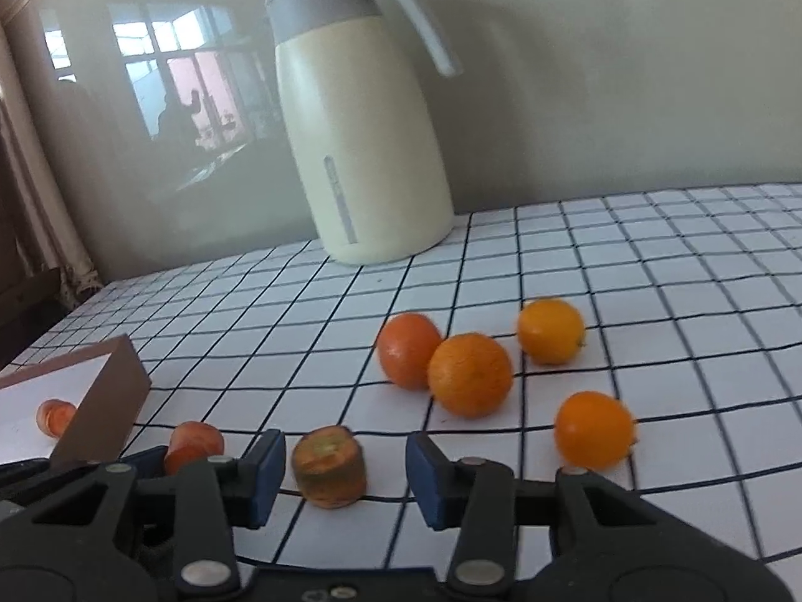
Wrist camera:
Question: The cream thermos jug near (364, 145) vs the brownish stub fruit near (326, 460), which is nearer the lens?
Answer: The brownish stub fruit.

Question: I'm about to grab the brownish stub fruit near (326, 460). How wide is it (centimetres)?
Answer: Roughly 3.0 centimetres.

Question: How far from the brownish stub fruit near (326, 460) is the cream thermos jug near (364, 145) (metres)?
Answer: Roughly 0.272 metres.

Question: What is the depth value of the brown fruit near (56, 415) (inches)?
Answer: Roughly 11.4 inches.

